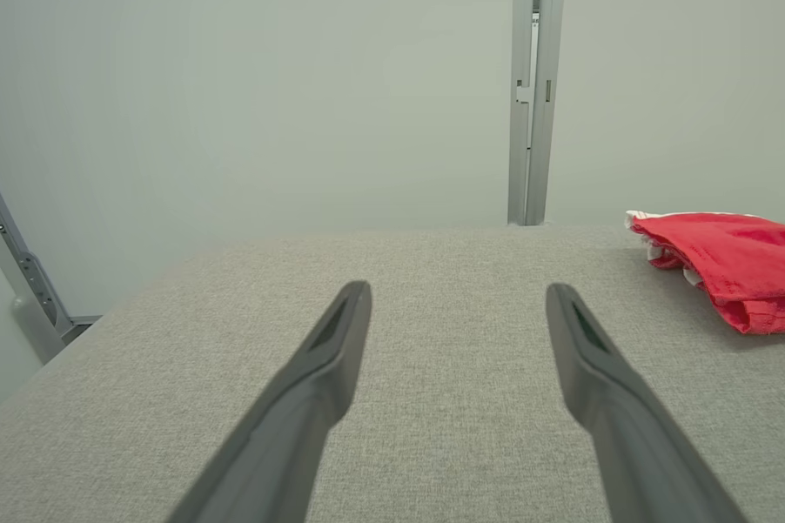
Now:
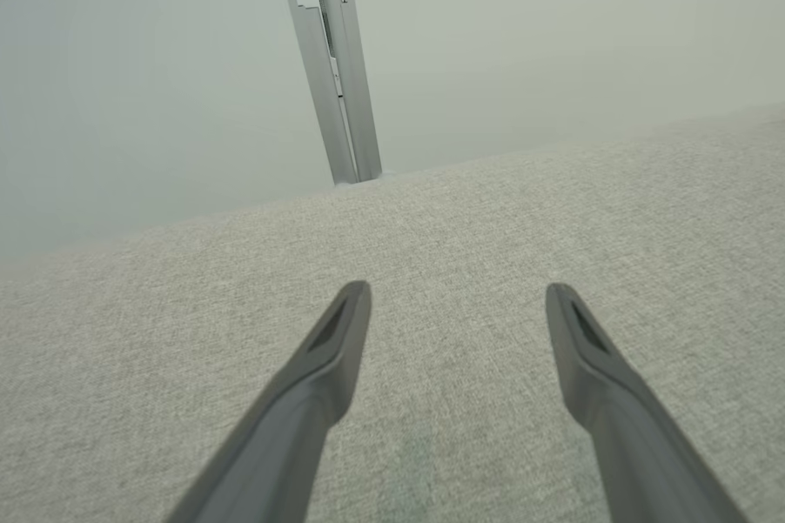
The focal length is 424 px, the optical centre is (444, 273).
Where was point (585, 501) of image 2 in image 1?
[653, 364]
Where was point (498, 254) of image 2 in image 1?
[632, 276]
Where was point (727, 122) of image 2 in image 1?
out of view
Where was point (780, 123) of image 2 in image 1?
out of view
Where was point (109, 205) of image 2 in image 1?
[361, 210]
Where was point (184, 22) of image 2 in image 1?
[442, 104]
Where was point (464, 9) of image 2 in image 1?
[635, 112]
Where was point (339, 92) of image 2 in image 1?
[529, 160]
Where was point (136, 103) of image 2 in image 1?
[398, 150]
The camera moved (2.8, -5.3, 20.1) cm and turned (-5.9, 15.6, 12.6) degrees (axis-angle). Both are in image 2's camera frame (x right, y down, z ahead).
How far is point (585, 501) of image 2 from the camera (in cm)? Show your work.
Same point in image 1: (653, 364)
Lens distortion: small
Corrected for the turn = (653, 364) rotated by (5.9, -15.6, -12.6) degrees = (531, 282)
Shift in y = 282 − 501 = -219 px
Pixels from centre = 282 − 273 = 9 px
Depth = (focal length × move down − pixels from centre × move ahead) ÷ shift = (424 × (-5.3) − 9 × 20.1) ÷ (-219) = (-2247.2 − 180.9) ÷ (-219) = -2428.1 ÷ (-219) = 11.1 cm
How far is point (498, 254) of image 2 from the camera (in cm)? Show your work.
Same point in image 1: (632, 276)
Lens distortion: small
Corrected for the turn = (632, 276) rotated by (5.9, -15.6, -12.6) degrees = (500, 207)
Shift in y = 207 − 254 = -47 px
Pixels from centre = 207 − 273 = -66 px
Depth = (focal length × move down − pixels from centre × move ahead) ÷ shift = (424 × (-5.3) − (-66) × 20.1) ÷ (-47) = (-2247.2 − (-1326.6)) ÷ (-47) = -920.6 ÷ (-47) = 19.6 cm
